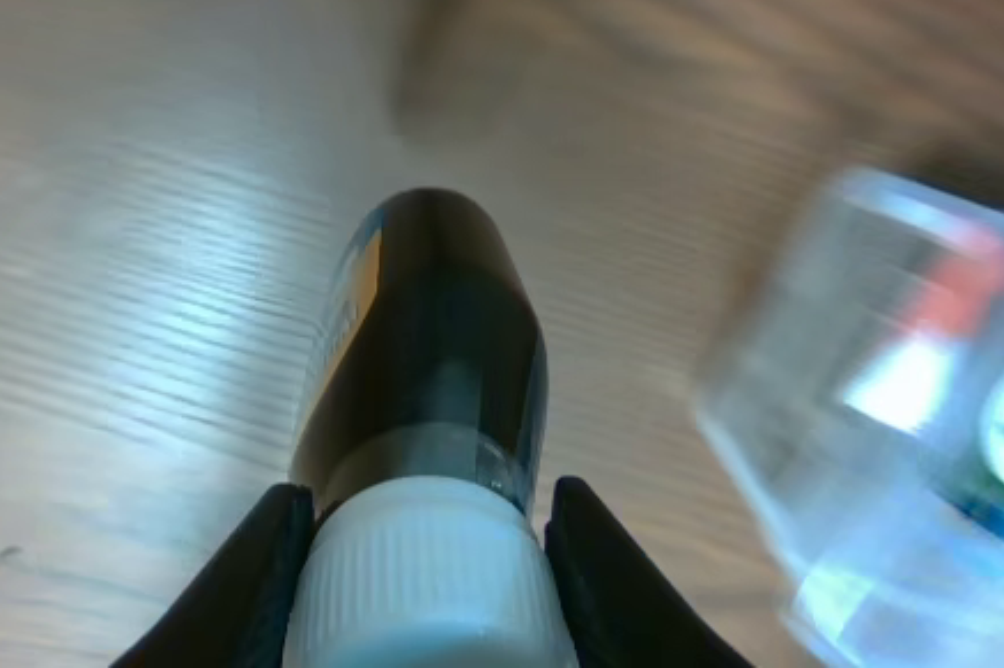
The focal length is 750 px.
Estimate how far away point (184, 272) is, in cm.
25.3
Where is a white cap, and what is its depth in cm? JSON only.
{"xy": [426, 595], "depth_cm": 7.0}
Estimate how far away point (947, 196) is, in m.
0.265
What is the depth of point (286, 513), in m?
0.084
